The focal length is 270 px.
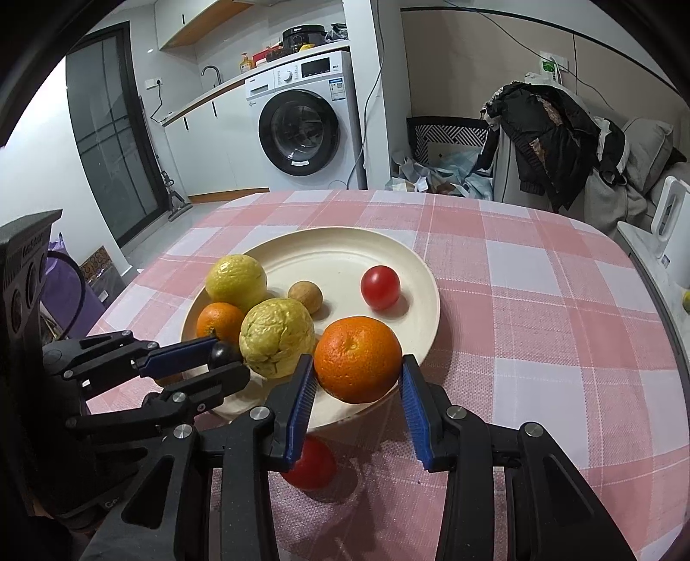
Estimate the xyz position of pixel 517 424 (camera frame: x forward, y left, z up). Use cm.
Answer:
(12.4, -9.7, -7.7)

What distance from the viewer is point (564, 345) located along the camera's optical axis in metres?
0.155

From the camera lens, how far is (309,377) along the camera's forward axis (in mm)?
106

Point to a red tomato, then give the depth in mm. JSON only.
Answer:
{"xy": [315, 464], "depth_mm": 106}

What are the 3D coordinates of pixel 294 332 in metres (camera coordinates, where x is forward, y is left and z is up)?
(0.148, 0.036, -0.020)

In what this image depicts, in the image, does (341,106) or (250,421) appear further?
(341,106)

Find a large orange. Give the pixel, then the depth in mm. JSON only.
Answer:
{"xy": [357, 358], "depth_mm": 108}

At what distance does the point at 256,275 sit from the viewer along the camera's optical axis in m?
0.200

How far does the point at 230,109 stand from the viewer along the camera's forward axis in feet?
4.702

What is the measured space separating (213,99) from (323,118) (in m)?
1.087

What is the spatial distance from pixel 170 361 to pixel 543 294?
11.63 inches

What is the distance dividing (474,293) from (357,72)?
1514mm

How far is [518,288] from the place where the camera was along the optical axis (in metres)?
0.204

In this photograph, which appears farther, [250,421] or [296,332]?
[296,332]

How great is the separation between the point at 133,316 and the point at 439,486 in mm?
354

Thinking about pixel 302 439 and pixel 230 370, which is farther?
pixel 230 370

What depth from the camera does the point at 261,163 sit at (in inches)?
67.63

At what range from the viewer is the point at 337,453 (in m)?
0.131

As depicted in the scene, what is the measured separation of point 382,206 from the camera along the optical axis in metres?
0.337
